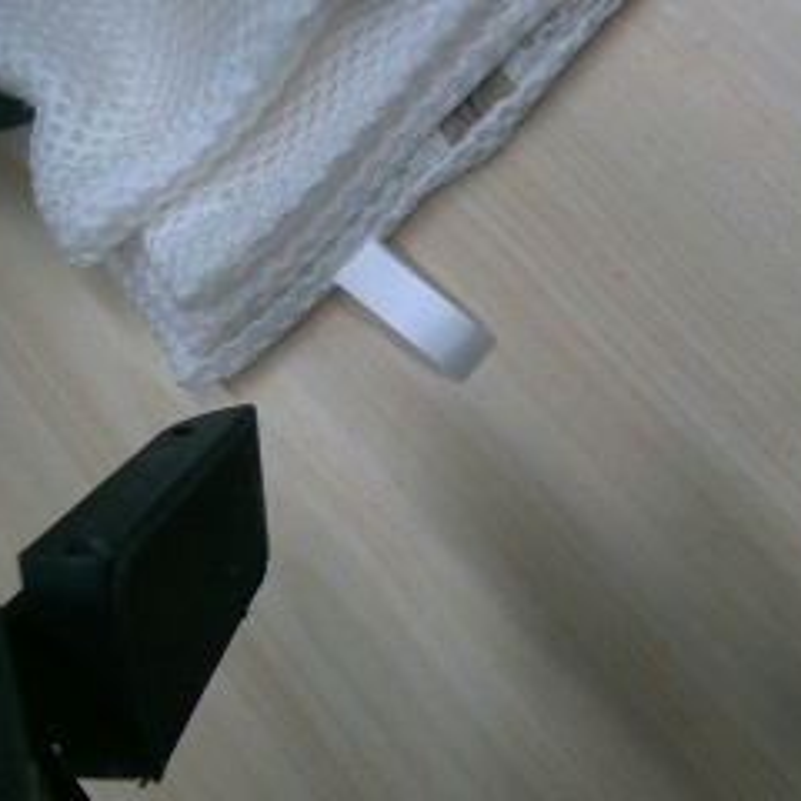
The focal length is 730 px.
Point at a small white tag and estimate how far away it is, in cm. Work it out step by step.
Location: (418, 312)
Edges: (351, 259), (478, 361)
Size in the image = √((478 - 351)² + (361 - 259)²) = 163 px
True size ≈ 3.1 cm
Depth = focal length · true size / size in the image = 730 · 3.1 / 163 = 13.9 cm
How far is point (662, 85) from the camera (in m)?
0.132
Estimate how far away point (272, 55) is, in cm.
13.5
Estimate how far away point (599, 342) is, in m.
0.133
